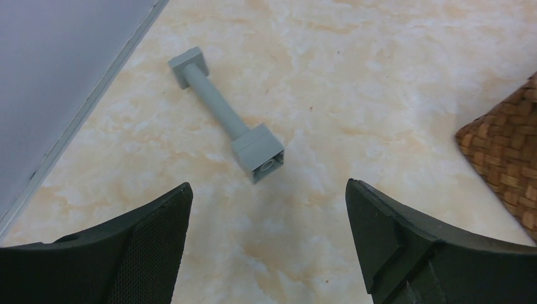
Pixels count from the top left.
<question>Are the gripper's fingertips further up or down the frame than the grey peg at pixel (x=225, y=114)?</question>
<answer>down</answer>
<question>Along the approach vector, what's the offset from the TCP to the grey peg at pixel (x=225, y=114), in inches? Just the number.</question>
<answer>3.6</answer>
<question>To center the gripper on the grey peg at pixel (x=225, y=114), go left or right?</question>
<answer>left</answer>
